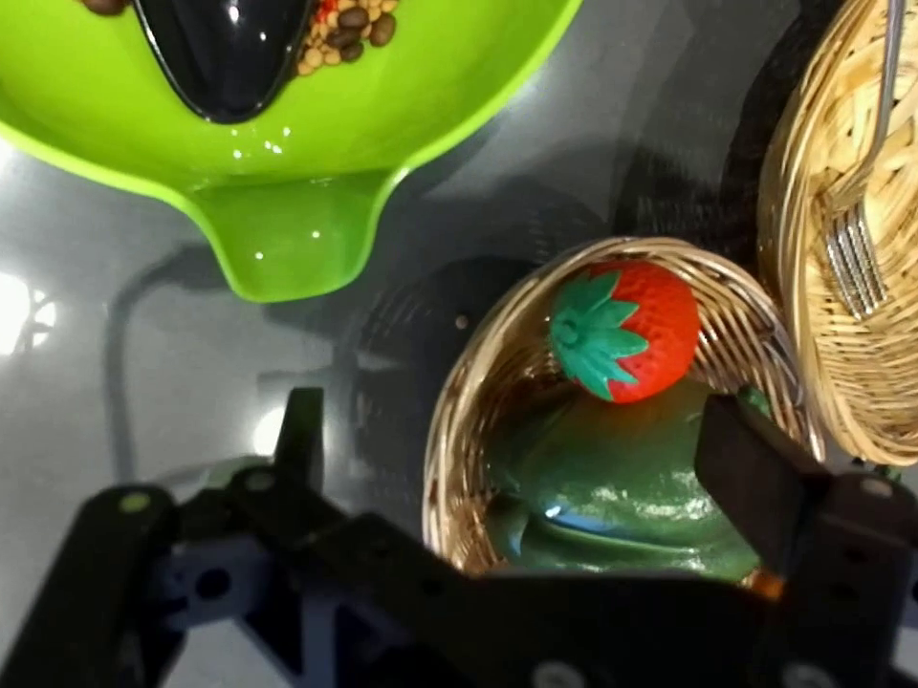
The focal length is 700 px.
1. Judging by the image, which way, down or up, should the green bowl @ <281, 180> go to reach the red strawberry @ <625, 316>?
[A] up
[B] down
B
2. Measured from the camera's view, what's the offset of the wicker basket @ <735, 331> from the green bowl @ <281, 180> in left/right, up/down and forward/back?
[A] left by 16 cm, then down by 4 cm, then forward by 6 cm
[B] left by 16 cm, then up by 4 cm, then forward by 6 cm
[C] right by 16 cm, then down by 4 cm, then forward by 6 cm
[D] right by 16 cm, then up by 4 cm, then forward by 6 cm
C
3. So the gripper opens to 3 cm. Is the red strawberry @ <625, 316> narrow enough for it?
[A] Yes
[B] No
B
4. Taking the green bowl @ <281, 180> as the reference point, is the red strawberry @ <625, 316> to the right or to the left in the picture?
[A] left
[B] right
B
